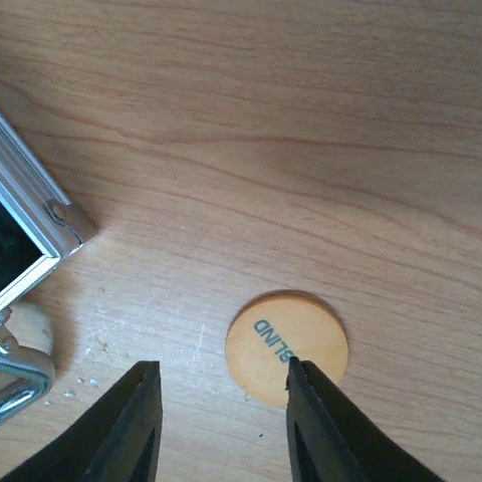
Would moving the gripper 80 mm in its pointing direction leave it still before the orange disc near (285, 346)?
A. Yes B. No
B
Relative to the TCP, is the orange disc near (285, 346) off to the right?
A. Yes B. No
A
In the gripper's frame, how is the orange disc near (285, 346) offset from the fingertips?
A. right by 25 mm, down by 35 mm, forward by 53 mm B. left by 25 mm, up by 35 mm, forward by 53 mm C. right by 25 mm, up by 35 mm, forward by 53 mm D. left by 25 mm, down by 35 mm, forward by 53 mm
A
